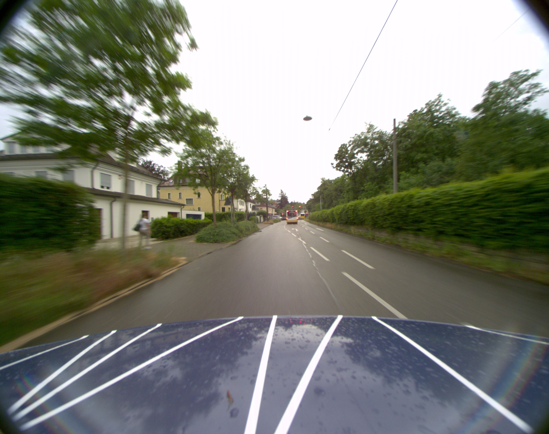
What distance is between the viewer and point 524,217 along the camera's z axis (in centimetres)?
474

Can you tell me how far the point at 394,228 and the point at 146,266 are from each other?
11286 mm

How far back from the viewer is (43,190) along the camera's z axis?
20.0 ft

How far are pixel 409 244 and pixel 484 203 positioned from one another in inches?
164

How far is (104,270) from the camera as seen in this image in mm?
4732

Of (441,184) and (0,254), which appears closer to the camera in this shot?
(0,254)

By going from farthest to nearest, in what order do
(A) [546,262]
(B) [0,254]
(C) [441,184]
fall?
(C) [441,184] → (B) [0,254] → (A) [546,262]

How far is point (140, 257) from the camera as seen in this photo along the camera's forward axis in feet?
19.9

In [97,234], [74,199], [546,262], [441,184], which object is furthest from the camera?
[441,184]

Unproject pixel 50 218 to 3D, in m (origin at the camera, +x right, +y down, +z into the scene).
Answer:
(-7.26, -0.03, 6.21)

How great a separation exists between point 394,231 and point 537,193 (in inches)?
255

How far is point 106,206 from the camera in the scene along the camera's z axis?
14.8 meters

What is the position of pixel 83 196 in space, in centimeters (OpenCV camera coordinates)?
(-731, -87, 733)

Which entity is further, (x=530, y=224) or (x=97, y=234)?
(x=97, y=234)

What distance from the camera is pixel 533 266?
4.76 m

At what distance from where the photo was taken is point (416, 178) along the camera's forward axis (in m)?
22.6

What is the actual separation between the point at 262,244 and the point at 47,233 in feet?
28.6

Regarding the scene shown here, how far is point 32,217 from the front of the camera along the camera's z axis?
5.86 meters

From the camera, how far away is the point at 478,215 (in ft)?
19.4

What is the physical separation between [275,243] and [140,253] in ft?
24.9

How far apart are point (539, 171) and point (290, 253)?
51.2 feet

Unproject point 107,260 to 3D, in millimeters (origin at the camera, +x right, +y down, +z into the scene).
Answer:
(-4040, 999, 4633)

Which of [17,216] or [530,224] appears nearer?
[530,224]
